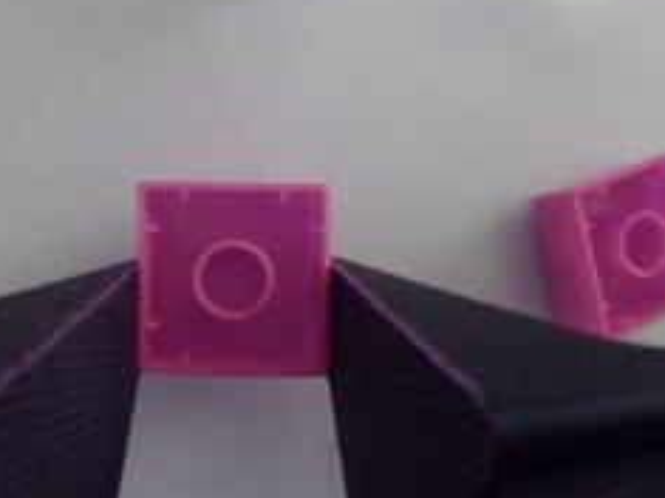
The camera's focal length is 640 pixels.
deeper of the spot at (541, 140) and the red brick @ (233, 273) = the spot at (541, 140)
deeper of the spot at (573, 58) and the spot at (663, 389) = the spot at (573, 58)
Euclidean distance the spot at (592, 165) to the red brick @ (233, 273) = 0.087 m
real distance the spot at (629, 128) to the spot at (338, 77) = 0.072 m
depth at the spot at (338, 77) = 0.133 m
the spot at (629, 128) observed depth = 0.142 m
